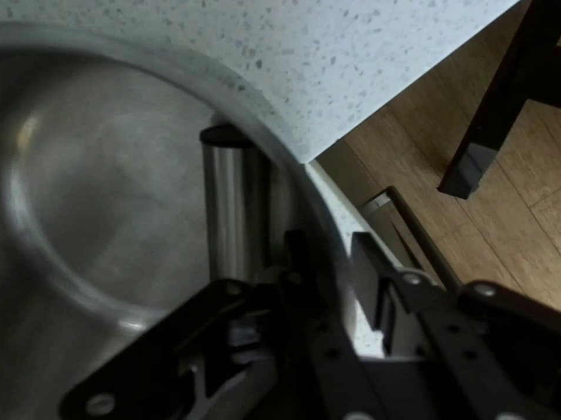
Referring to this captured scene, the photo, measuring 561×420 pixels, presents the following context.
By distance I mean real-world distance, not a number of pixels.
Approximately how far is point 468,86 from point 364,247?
1.047 meters

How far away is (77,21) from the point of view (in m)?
0.194

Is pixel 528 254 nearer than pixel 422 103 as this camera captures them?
No

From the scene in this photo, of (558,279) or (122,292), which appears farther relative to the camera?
(558,279)

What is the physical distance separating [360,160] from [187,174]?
0.956 metres

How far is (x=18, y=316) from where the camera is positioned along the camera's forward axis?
21.3 centimetres

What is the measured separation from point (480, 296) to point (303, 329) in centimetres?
5.5

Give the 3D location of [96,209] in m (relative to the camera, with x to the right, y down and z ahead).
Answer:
(-0.101, 0.000, 0.227)

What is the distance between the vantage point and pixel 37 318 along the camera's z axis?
0.220 meters

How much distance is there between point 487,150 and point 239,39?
99.3 cm

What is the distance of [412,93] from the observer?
1.071 m

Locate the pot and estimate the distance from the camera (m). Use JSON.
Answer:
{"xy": [121, 192], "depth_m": 0.224}

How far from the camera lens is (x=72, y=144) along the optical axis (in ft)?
0.695

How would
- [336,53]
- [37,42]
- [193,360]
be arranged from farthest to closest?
[336,53] > [37,42] > [193,360]

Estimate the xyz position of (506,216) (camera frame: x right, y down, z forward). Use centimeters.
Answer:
(60.3, 1.8, 120.1)

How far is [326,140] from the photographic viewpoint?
214mm

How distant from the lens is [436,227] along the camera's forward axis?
121.0cm

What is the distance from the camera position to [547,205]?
119.0 centimetres
